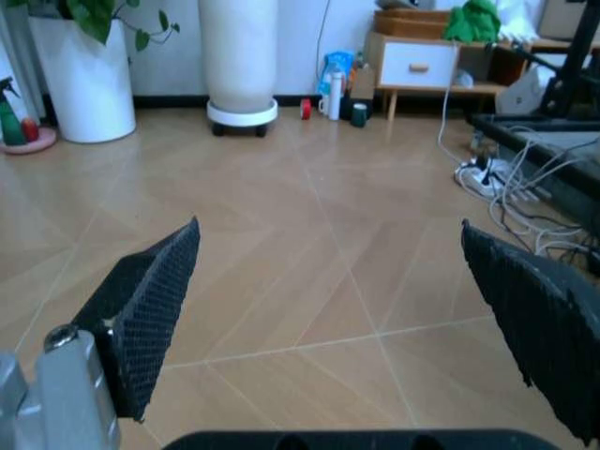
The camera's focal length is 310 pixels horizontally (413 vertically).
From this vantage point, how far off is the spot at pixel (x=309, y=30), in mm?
About 2002 mm
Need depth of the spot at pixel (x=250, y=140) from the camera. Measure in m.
About 1.637 m
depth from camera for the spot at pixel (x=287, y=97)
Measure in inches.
About 84.0 in
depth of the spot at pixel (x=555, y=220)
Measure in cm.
About 118.6 cm
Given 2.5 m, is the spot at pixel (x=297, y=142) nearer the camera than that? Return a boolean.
True
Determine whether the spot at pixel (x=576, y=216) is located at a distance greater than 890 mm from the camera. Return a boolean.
True
